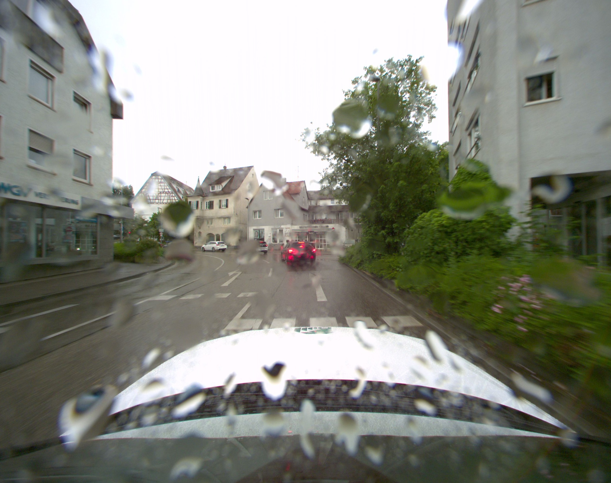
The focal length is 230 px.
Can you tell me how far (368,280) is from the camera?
8031 millimetres

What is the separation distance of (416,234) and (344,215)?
3713cm

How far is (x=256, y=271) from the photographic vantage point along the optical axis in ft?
38.2

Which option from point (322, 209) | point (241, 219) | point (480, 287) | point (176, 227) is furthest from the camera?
point (176, 227)

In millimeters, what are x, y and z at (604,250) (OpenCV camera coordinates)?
(7175, 236, 5559)

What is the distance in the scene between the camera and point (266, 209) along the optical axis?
1406 inches

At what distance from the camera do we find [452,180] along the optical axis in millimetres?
7502

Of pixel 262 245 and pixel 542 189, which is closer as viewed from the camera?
pixel 542 189

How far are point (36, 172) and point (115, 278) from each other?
203 inches

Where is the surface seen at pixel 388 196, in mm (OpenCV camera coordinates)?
(2839, -1567, 8283)

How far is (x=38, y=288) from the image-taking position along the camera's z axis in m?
7.88

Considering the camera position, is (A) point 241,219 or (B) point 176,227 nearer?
(A) point 241,219

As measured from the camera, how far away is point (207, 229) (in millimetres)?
40009

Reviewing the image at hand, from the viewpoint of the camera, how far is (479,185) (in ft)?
20.9

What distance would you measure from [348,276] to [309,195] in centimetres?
3808

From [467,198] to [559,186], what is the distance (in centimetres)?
345

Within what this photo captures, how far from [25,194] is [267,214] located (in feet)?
90.7

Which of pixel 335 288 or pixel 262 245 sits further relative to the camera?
pixel 262 245

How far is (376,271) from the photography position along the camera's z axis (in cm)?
794

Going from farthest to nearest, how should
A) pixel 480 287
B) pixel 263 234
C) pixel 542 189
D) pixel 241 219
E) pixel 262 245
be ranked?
pixel 241 219 → pixel 263 234 → pixel 262 245 → pixel 542 189 → pixel 480 287

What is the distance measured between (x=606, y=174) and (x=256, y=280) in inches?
417

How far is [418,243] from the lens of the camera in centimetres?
524

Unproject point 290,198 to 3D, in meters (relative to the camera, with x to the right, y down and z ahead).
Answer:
(-3.11, -6.67, 37.16)
